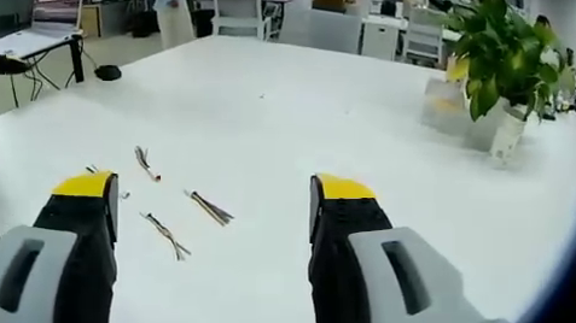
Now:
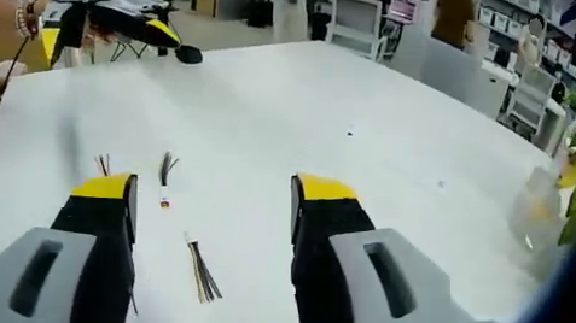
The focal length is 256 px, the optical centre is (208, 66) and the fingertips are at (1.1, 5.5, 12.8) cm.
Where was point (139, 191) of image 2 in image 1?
[120, 189]
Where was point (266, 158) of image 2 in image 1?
[210, 132]
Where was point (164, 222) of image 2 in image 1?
[160, 192]
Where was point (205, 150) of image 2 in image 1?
[163, 137]
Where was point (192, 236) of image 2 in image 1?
[190, 189]
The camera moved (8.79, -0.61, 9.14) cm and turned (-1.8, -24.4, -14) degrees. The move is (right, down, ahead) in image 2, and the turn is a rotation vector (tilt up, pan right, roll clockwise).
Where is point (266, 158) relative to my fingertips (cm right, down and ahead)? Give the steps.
Same point in image 1: (210, 132)
Lens distortion: too large to triangulate
Depth ≈ 34.8 cm
Right of the camera ≈ 8.4 cm
Down from the camera ≈ 13.4 cm
Offset = (right, down, depth) − fingertips = (8.4, 13.4, 34.8) − (1.1, 5.5, 12.8) = (7.3, 7.9, 22.0) cm
Between the fingers? no
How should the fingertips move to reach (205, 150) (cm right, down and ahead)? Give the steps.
Same point in image 1: (163, 137)
Lens distortion: too large to triangulate
Depth ≈ 35.9 cm
Right of the camera ≈ -0.4 cm
Down from the camera ≈ 12.2 cm
Offset = (right, down, depth) − fingertips = (-0.4, 12.2, 35.9) − (1.1, 5.5, 12.8) = (-1.5, 6.7, 23.1) cm
Between the fingers? no
